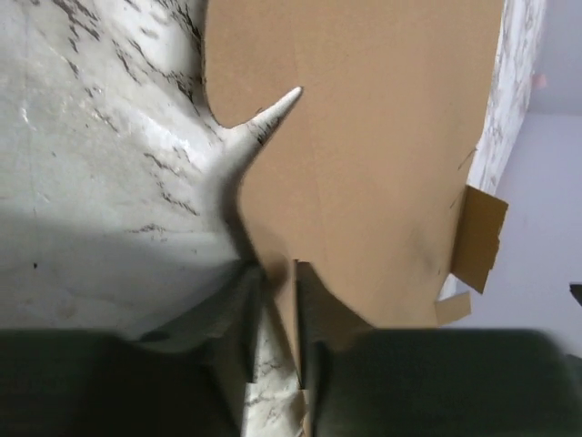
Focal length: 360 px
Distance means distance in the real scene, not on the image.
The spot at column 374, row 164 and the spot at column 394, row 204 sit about 61 millimeters from each other.
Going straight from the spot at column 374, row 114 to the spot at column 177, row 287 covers 140 millimeters.
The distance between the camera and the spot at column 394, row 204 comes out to 267 millimeters.
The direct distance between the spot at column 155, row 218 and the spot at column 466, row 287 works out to 769 millimeters.
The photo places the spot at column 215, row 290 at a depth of 139 millimeters.
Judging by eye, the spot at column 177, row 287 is 123 millimeters from the camera.
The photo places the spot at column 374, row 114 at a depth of 198 millimeters.
